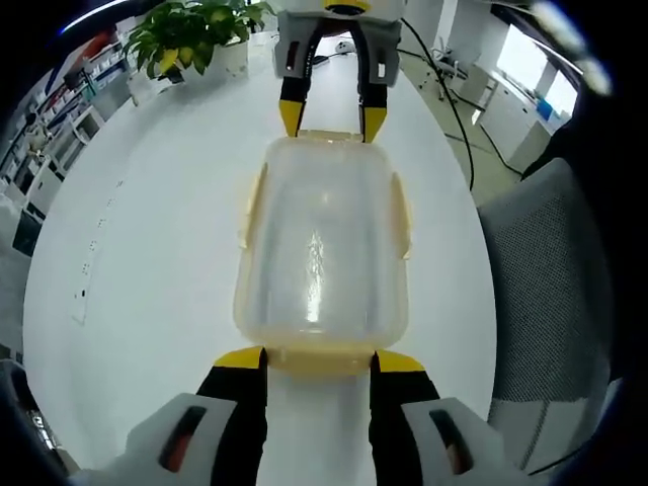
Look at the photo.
- How far off is the spot at pixel (286, 206) from whoever took this picture in centimeters? Just the number.
= 20.0
- How far off is the spot at pixel (478, 115) from whoever took this picture in centimeters? Just the number.
= 209.2
- How far off is the spot at pixel (274, 211) from whoever took this picture in centimeters? Just the number.
= 19.8
- How far off is the spot at pixel (465, 328) from whoever took this picture in centimeters? Just the number.
= 18.4
- How far off is the spot at pixel (198, 190) from whoever took this picture in centimeters? Just the number.
= 24.1
- How far off is the spot at pixel (333, 356) from whoever took this picture in centimeters? Just the number.
= 10.6
